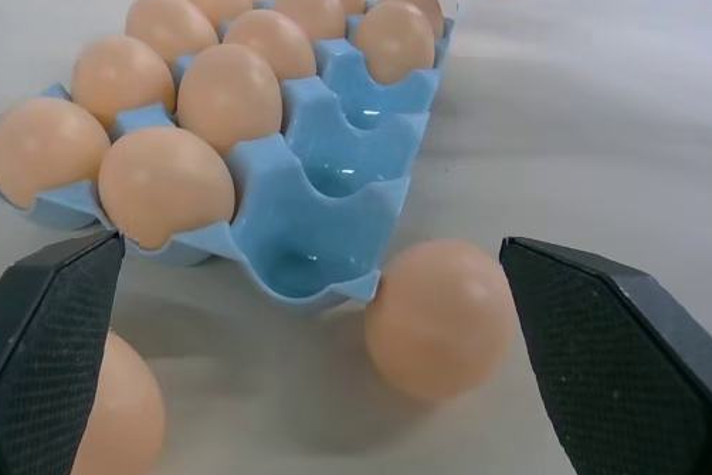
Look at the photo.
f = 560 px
A gripper closing on the smooth tan-orange egg at column 166, row 186 needs an opening of about 39 mm.
